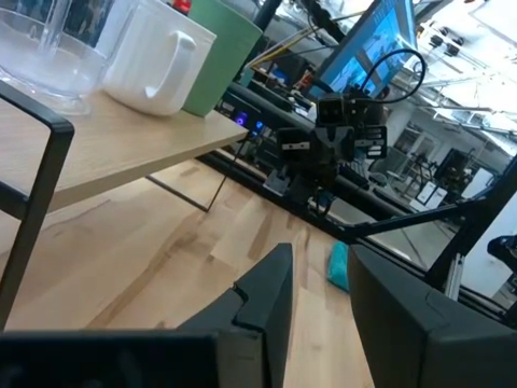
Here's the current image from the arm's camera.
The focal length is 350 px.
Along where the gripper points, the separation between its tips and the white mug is 0.217m.
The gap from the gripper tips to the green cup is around 0.378m.
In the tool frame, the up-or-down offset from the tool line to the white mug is 0.056m up.
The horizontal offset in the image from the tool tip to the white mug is 0.126m to the left.
